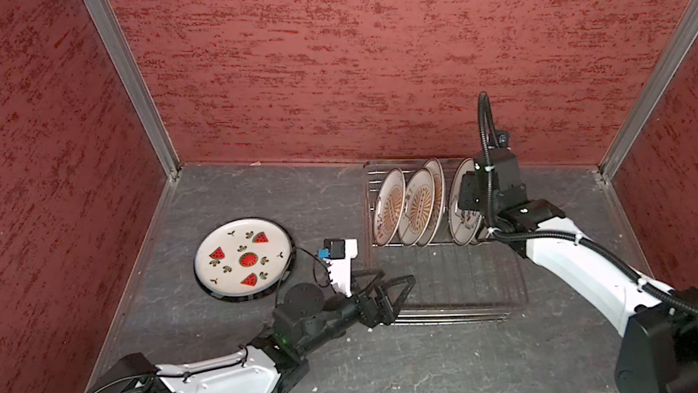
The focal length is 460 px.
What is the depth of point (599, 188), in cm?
124.2
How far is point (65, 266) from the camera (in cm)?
83.9
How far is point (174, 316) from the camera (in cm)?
95.8
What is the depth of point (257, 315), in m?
0.960
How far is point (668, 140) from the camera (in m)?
1.051
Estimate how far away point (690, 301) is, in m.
0.483
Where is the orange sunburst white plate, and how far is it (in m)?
(388, 211), 1.093 m
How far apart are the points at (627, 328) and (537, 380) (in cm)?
44.8
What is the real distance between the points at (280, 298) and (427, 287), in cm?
32.2
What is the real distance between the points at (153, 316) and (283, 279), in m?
0.278
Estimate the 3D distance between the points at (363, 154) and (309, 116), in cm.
19.2
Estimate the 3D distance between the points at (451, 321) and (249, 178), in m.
0.650
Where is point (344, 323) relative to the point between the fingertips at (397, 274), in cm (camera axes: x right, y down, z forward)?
-8.7, 6.6, -7.7
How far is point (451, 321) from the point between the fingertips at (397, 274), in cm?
22.7
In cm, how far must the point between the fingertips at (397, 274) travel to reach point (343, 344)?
23.1
